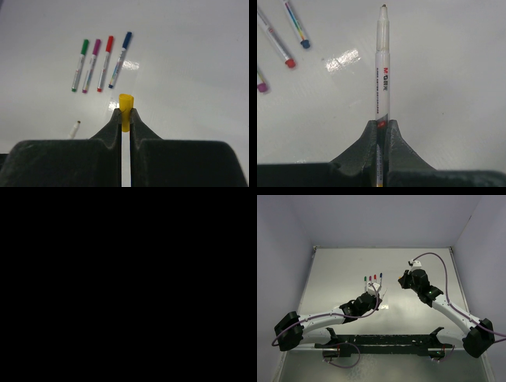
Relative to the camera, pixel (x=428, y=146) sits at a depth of 0.269 meters.
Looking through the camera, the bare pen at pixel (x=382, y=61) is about 0.139 meters away.
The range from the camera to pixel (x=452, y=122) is 0.281 meters.
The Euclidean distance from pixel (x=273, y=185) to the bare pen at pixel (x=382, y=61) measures 0.113 meters.
